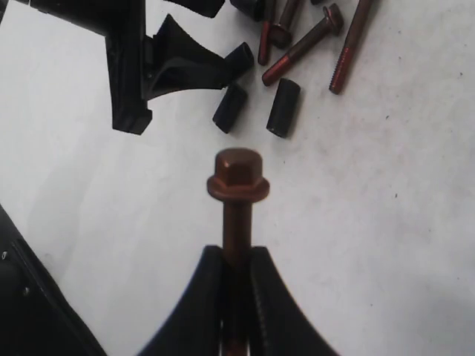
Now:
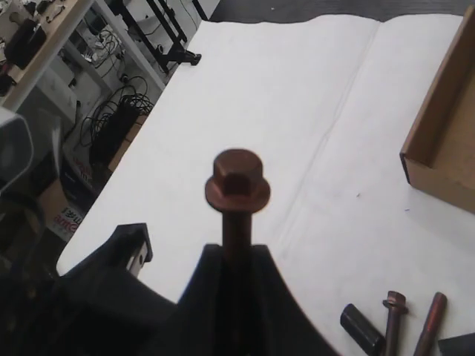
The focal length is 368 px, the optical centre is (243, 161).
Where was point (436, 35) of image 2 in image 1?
out of view
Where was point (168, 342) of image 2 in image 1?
on the gripper
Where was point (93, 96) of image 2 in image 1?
out of view
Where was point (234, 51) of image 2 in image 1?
out of view
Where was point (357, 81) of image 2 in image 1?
out of view
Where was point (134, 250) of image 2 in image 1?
moved
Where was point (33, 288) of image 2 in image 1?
moved
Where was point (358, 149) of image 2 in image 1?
out of view
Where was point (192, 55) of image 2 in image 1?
out of view
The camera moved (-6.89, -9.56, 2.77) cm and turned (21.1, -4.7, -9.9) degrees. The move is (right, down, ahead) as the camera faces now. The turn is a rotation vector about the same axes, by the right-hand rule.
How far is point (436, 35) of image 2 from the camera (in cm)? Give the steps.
In image 1: out of view, so can't triangulate
Depth by eye: about 38.0 cm
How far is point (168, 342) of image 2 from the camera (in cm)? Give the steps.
In image 1: it moves with the camera, so can't triangulate
Depth by eye: about 7.6 cm
